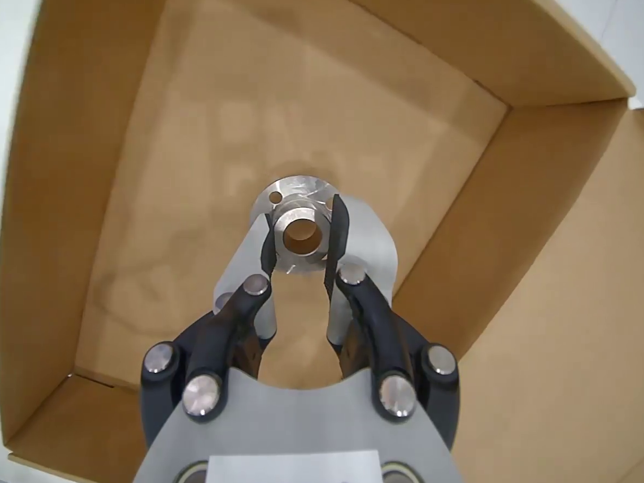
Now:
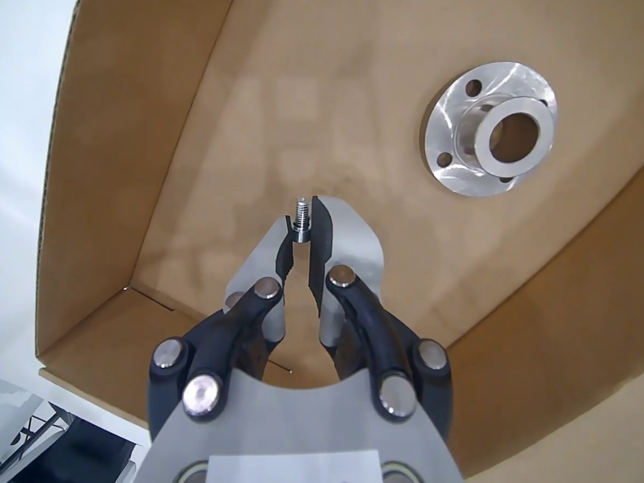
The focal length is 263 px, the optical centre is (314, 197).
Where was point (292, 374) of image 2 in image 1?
hidden
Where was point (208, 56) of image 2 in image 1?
[109, 193]
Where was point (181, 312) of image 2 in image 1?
[121, 387]
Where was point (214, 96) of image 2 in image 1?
[120, 217]
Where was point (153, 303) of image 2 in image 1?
[97, 383]
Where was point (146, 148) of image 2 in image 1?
[68, 271]
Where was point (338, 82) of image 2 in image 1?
[211, 198]
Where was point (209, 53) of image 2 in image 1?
[110, 191]
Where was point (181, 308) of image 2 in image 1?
[123, 383]
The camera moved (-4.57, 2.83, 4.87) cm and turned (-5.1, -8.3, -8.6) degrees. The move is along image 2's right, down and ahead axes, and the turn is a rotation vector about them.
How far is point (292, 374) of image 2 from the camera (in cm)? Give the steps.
Same point in image 1: hidden, so can't triangulate
Estimated depth: about 17.9 cm
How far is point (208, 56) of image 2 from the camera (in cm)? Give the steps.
Same point in image 1: (109, 193)
Lens distortion: small
Corrected for the turn = (109, 193) rotated by (5.1, 8.3, 8.6) degrees = (167, 146)
Parallax in y = 146 - 56 = 90 px
Pixels from centre = 146 - 197 = -51 px
Depth = (focal length * move down - pixels from centre * move ahead) / parallax = (263 * 2.83 - (-51) * 4.87) / 90 = (744.29 - (-248.37)) / 90 = 992.66 / 90 = 11.0 cm
